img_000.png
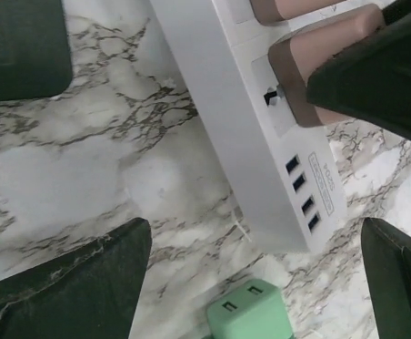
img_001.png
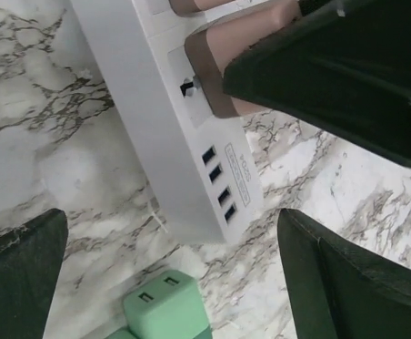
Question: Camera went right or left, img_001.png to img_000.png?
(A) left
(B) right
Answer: A

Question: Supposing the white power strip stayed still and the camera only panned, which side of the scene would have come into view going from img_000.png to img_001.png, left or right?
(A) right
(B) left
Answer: A

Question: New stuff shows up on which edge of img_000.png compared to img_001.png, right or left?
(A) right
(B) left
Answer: B

